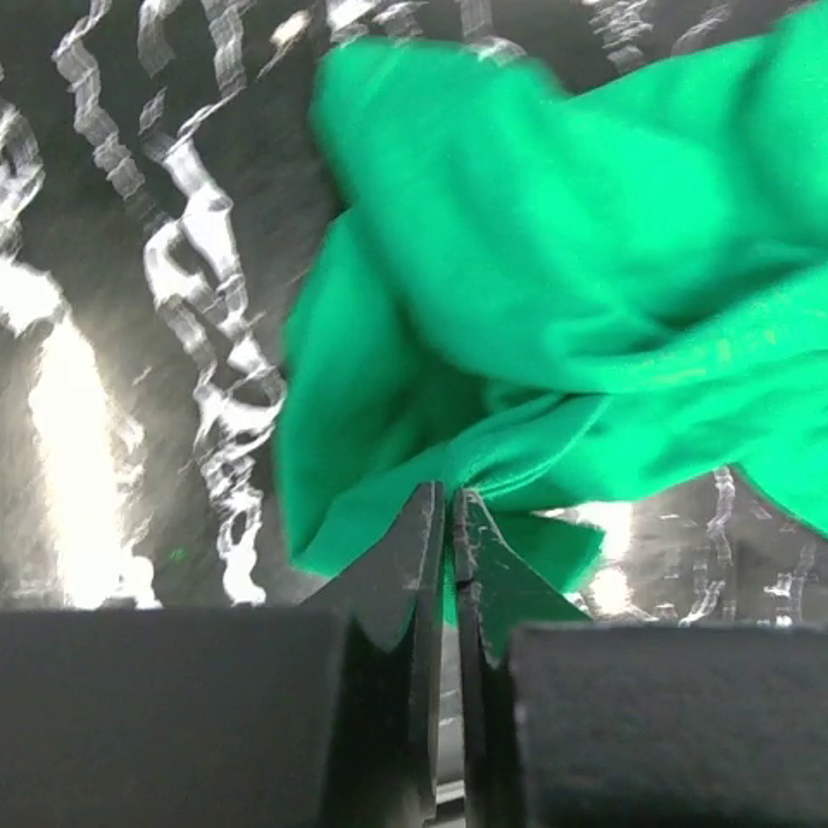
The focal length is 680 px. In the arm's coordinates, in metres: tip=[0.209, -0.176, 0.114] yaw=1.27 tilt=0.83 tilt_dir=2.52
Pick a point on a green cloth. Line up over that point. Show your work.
Green cloth: pixel (730, 254)
Spot straight below the gripper: (364, 450)
Offset right in the image ≈ 0.151 m
Offset up in the image ≈ 0.078 m
Image right, in the arm's axes = (cos(yaw), sin(yaw)) = (cos(1.27), sin(1.27)) = (0.296, 0.955)
Image up, in the arm's axes = (-sin(yaw), cos(yaw)) = (-0.955, 0.296)
Move = offset right × image right + offset up × image up = 0.151 × (0.296, 0.955) + 0.078 × (-0.955, 0.296) = (-0.030, 0.167) m
Goal = tip + move = (0.209, -0.176) + (-0.030, 0.167) = (0.179, -0.009) m
Distance to move = √((-0.030)² + 0.167²) = 0.170 m
Lined up before the move (within 0.02 m)? 0.170 ≥ 0.02, so no
